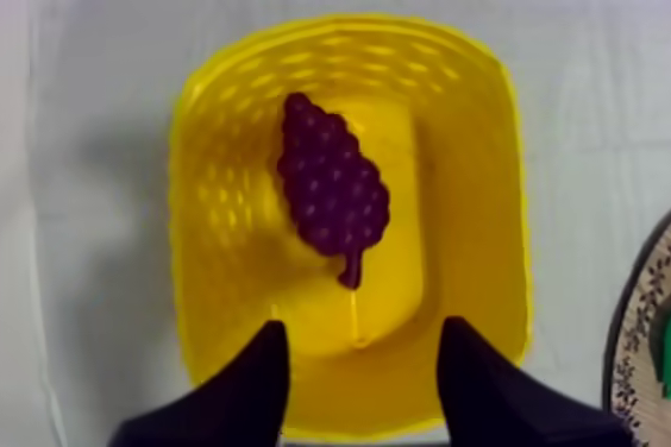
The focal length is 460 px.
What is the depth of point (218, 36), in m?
0.357
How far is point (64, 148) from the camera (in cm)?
36.4
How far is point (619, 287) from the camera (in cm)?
33.8
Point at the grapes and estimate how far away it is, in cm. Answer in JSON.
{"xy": [333, 190], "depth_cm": 29.2}
